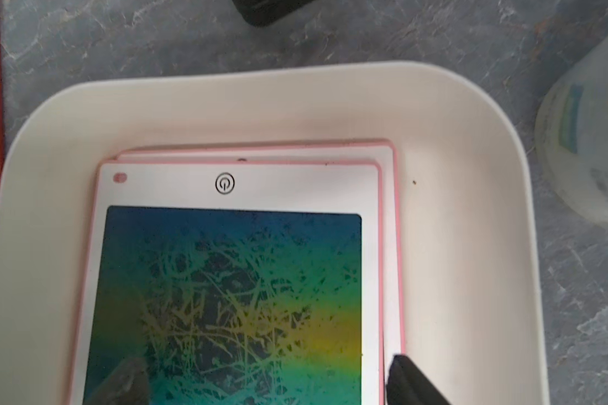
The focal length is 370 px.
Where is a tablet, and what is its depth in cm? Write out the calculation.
Position in the image: (231, 285)
Edge pixels: (76, 338), (380, 339)
Size in pixels = √((380 − 76)² + (339 − 338)²) = 304 px
Actual size ≈ 19.1 cm
Distance from the camera = focal length × actual size ÷ size in pixels = 370 × 19.1 ÷ 304 = 23.2 cm
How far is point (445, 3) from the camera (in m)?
0.244
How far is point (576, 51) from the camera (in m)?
0.221
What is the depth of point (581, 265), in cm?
20.1
